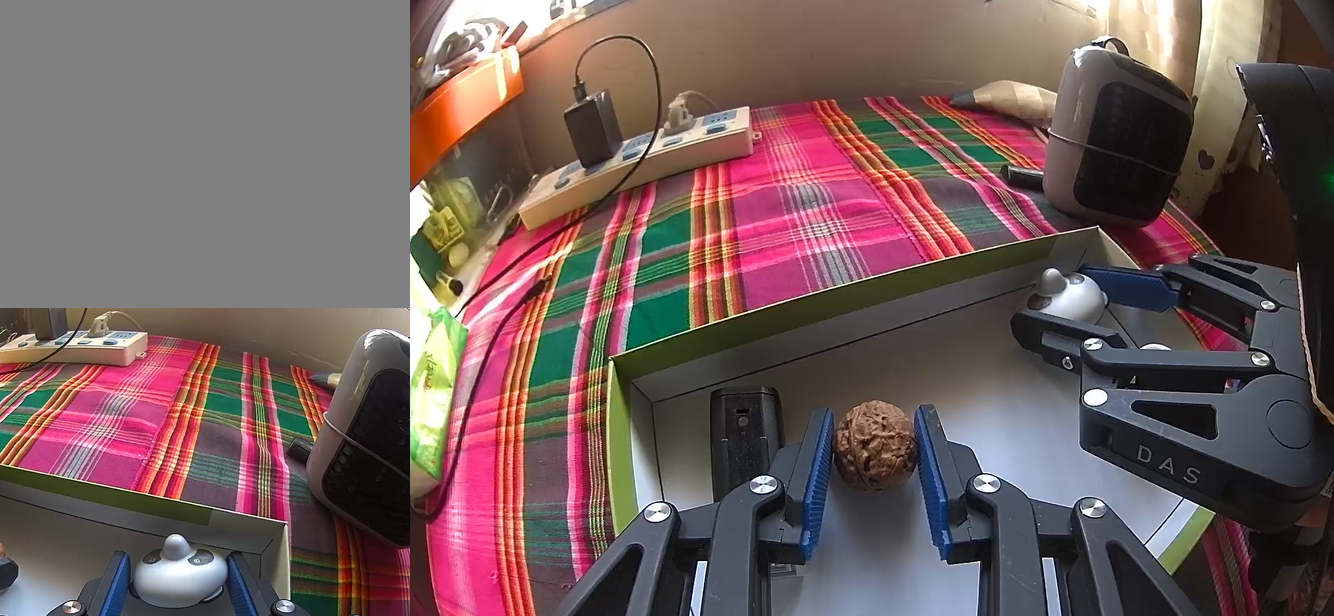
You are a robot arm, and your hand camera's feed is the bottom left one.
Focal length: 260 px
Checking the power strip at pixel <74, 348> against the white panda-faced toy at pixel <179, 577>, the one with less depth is the white panda-faced toy.
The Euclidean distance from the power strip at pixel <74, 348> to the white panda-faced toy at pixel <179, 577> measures 12 inches.
